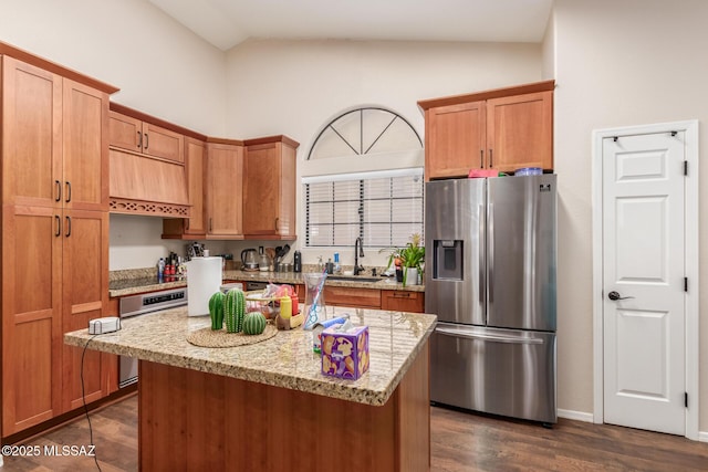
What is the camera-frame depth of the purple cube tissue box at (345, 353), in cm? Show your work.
Edges: (355, 326), (355, 381)
Real span parallel to the image plane ≈ 16.0 cm
Span in pixels = 381 - 326 = 55 px
Focal length ≈ 350 px
Depth = focal length * real span / span in pixels = 350 * 16.0 / 55 = 101.8 cm
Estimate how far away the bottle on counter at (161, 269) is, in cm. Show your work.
Edges: (161, 257), (161, 278)
Real span parallel to the image plane ≈ 23.2 cm
Span in pixels = 278 - 257 = 21 px
Depth = focal length * real span / span in pixels = 350 * 23.2 / 21 = 386.7 cm
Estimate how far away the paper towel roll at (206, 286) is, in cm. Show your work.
Edges: (204, 256), (204, 316)
Real span parallel to the image plane ≈ 29.7 cm
Span in pixels = 316 - 256 = 60 px
Depth = focal length * real span / span in pixels = 350 * 29.7 / 60 = 173.2 cm
